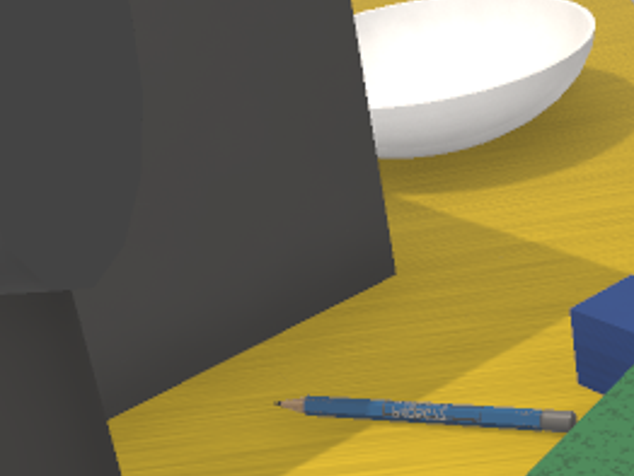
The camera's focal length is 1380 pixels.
The distance from the camera to the pencil @ (434, 414) comes out to 50 cm.
In camera coordinates, the bowl @ (468, 59) has a depth of 81 cm.
Out of the spot at (603, 337) and the spot at (349, 194), the one further from the camera is the spot at (349, 194).
The spot at (470, 76) is at a depth of 81 cm.
From where the picture was taken, the spot at (141, 51) is about 51 cm away.
